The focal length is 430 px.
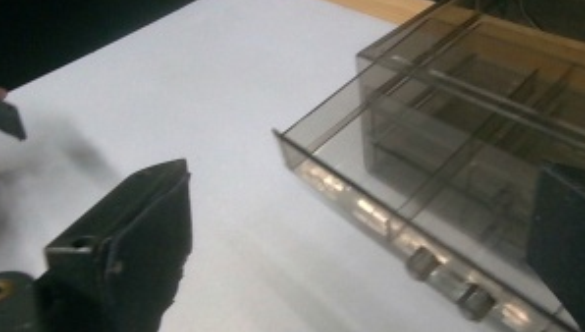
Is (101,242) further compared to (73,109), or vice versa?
(73,109)

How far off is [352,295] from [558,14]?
22.9 centimetres

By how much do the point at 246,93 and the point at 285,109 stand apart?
0.051m

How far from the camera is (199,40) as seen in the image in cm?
51.8

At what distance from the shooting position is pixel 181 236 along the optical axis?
0.088 metres

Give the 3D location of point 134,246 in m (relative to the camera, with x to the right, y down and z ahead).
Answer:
(-0.026, 0.013, 0.072)

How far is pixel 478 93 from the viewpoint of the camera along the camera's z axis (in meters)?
0.207

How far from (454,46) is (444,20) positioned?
0.090 feet

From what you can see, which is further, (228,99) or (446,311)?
(228,99)

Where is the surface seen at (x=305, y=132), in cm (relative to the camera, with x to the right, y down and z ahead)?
(0.7, -1.8, 23.3)

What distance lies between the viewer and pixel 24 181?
1.278ft

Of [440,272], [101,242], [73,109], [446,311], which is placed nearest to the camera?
[101,242]

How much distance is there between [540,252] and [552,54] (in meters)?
0.258

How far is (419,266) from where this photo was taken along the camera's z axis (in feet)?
0.561

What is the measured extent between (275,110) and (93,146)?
0.174m

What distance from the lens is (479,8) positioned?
30.1cm

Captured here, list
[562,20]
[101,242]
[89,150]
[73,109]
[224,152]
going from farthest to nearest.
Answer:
[73,109]
[89,150]
[224,152]
[562,20]
[101,242]

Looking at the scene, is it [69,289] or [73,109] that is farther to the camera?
[73,109]

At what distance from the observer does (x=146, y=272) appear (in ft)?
0.247

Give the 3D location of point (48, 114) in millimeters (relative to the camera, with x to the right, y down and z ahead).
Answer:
(-256, -54, 459)

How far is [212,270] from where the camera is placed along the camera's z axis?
290mm

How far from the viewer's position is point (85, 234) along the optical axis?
0.067 meters

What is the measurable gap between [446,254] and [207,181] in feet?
0.743
